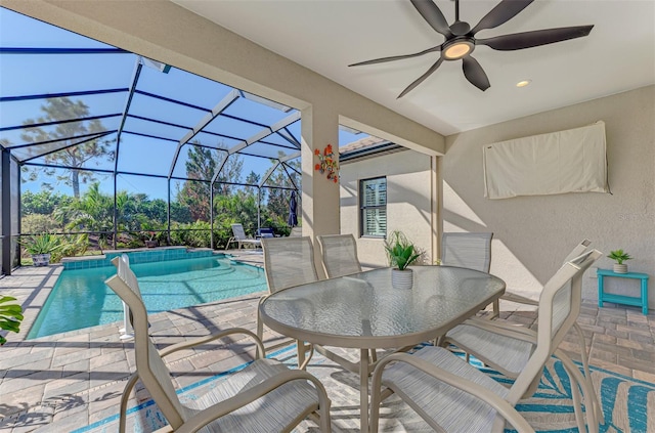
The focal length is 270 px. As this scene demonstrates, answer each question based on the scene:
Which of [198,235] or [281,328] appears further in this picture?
[198,235]

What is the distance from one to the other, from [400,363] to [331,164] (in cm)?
245

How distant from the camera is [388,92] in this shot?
3.76 metres

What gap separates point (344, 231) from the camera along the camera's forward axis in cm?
745

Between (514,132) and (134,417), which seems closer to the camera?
(134,417)

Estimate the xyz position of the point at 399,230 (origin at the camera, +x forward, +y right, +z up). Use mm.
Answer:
(6324, 1687, -335)

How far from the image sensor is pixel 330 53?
9.46 ft

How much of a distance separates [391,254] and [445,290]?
486 mm

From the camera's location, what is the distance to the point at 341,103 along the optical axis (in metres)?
3.58

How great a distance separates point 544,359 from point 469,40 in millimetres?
2185

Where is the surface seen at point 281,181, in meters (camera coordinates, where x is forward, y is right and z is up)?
(12.66, -2.13, 1.63)

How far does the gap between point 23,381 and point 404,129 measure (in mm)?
5189

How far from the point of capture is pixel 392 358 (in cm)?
116

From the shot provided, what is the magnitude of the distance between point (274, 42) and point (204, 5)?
0.68 metres

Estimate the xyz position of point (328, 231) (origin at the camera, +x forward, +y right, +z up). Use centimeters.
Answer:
(336, 1, -19)

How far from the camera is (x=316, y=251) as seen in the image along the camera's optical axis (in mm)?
3377

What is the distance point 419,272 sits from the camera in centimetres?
258

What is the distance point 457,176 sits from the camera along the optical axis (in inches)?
217

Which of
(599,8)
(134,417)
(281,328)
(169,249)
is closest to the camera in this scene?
(281,328)

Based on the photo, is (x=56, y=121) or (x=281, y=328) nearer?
(x=281, y=328)

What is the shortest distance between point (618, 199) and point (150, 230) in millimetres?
11621

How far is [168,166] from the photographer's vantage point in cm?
998

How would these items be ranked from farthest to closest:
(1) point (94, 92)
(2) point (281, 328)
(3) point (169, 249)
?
(3) point (169, 249) > (1) point (94, 92) > (2) point (281, 328)
